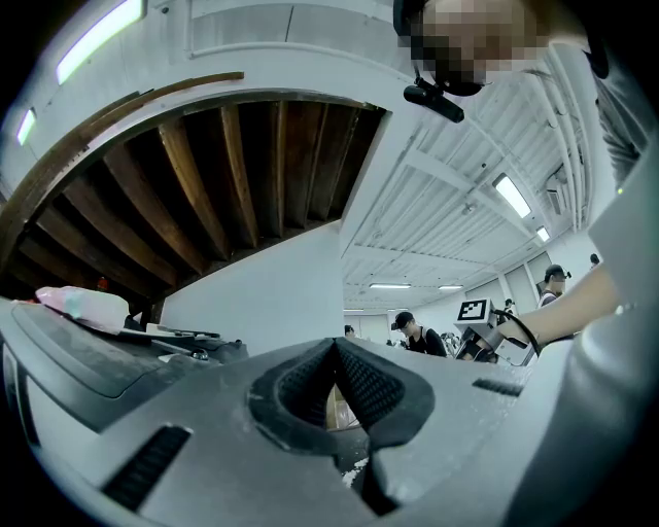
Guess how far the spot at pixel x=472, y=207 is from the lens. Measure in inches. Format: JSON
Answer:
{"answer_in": 51.8}
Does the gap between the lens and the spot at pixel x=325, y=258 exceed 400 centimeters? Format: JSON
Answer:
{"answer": false}
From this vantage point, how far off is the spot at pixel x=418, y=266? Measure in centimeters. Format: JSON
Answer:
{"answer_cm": 327.8}
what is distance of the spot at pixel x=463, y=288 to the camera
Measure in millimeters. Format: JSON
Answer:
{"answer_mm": 4434}
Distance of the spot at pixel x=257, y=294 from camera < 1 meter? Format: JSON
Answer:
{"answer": false}
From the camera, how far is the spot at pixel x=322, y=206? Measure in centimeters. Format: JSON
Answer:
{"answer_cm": 159.4}
